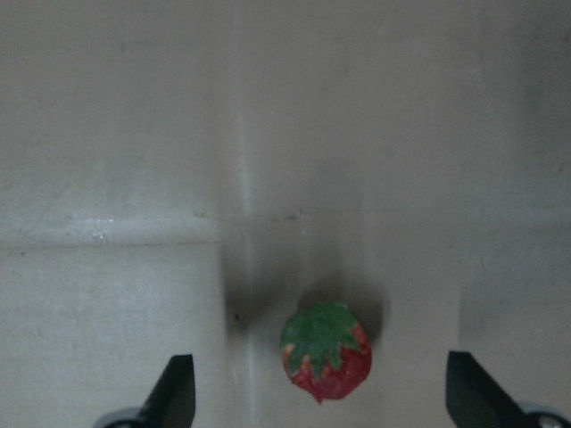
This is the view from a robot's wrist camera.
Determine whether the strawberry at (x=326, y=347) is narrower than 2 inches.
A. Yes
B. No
A. Yes
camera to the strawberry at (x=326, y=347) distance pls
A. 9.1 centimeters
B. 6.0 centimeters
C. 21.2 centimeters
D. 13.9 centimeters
D. 13.9 centimeters
